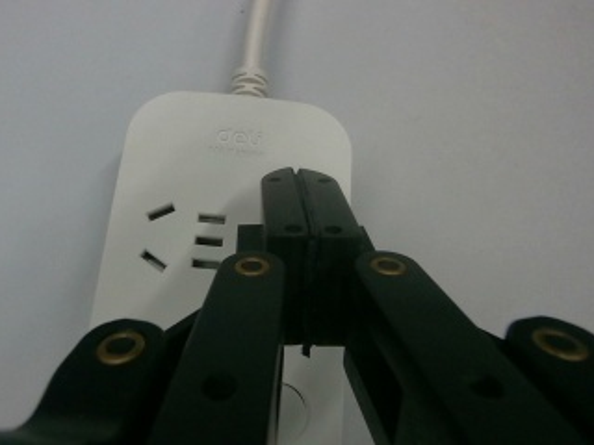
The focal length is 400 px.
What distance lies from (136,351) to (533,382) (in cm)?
5.9

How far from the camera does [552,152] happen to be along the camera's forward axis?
0.550 feet

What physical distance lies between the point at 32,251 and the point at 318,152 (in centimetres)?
10.5

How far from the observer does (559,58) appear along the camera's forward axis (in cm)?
18.0

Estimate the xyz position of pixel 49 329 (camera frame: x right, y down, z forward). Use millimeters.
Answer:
(-83, 36, 129)

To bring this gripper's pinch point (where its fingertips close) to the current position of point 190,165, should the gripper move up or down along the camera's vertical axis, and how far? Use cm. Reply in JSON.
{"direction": "up", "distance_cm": 1.9}

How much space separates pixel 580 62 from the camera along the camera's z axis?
0.181 metres

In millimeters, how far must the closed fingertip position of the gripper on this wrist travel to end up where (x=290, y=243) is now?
29

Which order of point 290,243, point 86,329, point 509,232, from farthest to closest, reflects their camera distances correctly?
point 509,232 > point 86,329 > point 290,243

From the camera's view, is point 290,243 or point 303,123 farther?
point 303,123

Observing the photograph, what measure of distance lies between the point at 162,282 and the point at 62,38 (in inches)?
4.75

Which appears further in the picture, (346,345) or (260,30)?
(260,30)

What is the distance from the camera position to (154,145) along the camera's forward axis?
11.8 cm

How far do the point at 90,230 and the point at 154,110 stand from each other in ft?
0.169

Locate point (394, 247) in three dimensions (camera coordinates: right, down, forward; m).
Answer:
(0.035, 0.009, 0.150)

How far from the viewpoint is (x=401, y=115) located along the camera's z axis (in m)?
0.165

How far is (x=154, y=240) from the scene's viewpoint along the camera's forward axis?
4.35 inches

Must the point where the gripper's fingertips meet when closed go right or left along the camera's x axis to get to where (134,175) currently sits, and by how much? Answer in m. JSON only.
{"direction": "left", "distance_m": 0.049}

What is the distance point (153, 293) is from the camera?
0.107 m

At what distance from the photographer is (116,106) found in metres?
0.152

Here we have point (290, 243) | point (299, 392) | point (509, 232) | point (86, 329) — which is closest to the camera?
point (290, 243)

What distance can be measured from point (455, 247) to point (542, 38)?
0.348ft

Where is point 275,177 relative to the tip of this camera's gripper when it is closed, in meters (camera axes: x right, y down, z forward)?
(-0.008, -0.015, 0.004)

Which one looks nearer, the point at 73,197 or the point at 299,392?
the point at 299,392

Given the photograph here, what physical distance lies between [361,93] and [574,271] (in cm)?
10.4

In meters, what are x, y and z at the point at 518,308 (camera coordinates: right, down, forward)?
(0.079, 0.031, 0.149)

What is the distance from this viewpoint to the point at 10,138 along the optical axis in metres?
0.145
